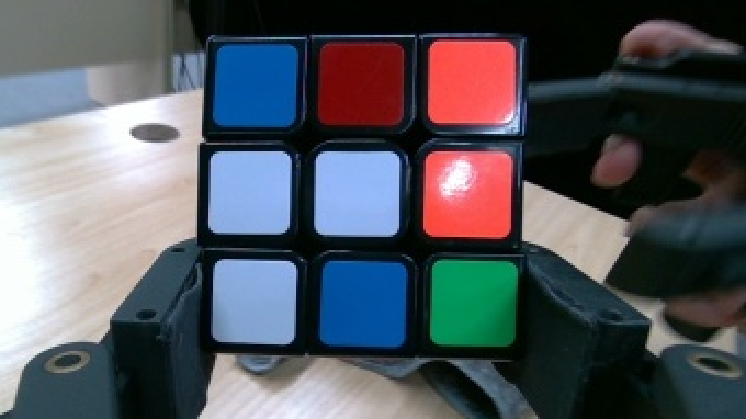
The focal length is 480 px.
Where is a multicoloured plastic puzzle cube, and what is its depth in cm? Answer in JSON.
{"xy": [365, 126], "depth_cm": 8.9}
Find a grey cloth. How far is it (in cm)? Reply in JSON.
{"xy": [501, 406], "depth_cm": 23.2}
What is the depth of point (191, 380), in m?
0.085
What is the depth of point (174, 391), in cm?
7.5
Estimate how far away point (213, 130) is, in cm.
9.1
